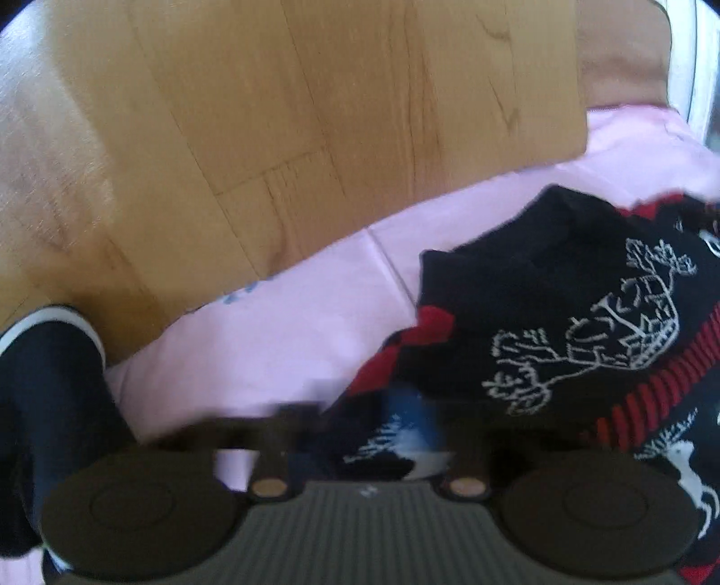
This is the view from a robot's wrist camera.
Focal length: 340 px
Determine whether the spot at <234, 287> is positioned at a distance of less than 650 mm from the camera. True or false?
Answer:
True
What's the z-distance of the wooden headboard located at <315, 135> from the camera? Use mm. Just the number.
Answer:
227
